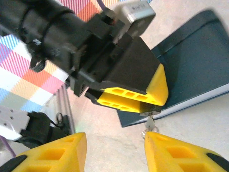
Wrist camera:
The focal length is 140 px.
- the tin @ x=200, y=61 side-to-side offset from the fingertips: right 0.085 m
- Image-frame vertical shift to point the jaws at the tin @ x=200, y=61: up
- fingertip-to-thin silvery key @ x=150, y=123 lateral offset: right 0.038 m
- fingertip plane to the thin silvery key @ x=150, y=123: 0.049 m
